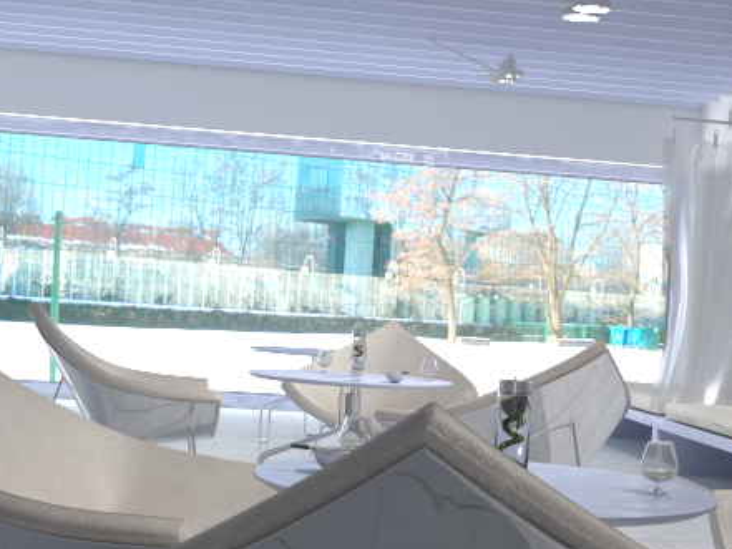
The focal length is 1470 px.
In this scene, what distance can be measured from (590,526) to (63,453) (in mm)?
2033

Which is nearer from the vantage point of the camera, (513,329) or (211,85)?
(211,85)

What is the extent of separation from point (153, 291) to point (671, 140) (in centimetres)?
559

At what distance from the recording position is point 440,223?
12617 mm

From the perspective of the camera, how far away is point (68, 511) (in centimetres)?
242

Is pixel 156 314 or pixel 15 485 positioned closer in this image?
pixel 15 485

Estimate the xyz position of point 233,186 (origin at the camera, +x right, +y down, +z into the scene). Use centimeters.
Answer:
(-111, -73, 1248)

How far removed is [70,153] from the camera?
487 inches

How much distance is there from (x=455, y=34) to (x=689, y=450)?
9.60ft

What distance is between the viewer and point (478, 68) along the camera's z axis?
10123 mm

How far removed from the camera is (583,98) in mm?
10928

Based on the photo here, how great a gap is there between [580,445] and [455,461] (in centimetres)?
401

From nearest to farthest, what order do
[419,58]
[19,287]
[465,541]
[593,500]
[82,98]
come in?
[465,541], [593,500], [419,58], [82,98], [19,287]

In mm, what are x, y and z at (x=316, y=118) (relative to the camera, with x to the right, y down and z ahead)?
(-355, -1128, 10763)

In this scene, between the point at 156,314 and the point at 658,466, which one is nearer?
the point at 658,466

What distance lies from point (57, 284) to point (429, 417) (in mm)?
11410

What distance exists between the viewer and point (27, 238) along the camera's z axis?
1234 centimetres

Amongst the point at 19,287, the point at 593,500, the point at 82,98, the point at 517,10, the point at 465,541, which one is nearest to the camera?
the point at 465,541

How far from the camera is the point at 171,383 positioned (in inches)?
249

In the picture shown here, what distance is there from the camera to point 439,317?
12604 millimetres

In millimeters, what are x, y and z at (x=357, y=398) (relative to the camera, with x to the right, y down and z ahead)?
(-32, 502, 5924)

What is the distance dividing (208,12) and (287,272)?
3905 millimetres

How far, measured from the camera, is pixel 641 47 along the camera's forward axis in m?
8.79
